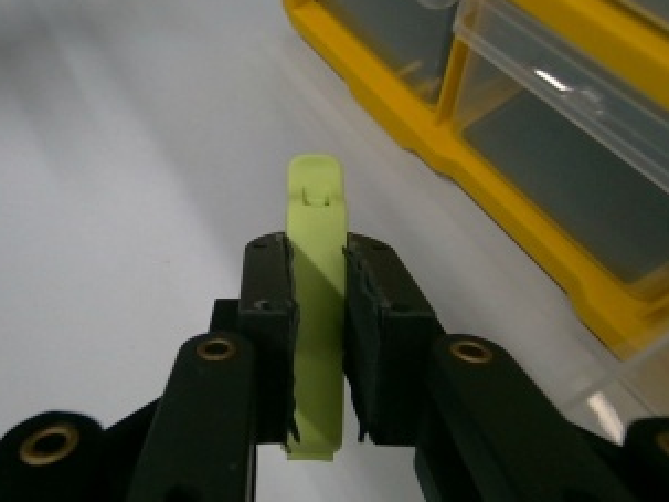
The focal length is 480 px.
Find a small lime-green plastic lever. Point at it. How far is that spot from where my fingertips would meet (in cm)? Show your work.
Where the fingertips would meet: pixel (304, 264), depth ~ 11.2 cm
Small lime-green plastic lever: pixel (316, 217), depth ~ 8.9 cm
Ahead = object depth - fingertip depth = 8.9 - 11.2 = -2.3 cm
Right of the fingertips ~ 0.0 cm
Down from the fingertips ~ -1.0 cm
Distance = sqrt(ahead**2 + right**2 + down**2) = sqrt((-2.3)**2 + 0.0**2 + (-1.0)**2) = 2.5 cm
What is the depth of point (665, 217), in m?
0.16
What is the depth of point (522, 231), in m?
0.22
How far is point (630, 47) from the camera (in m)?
0.14
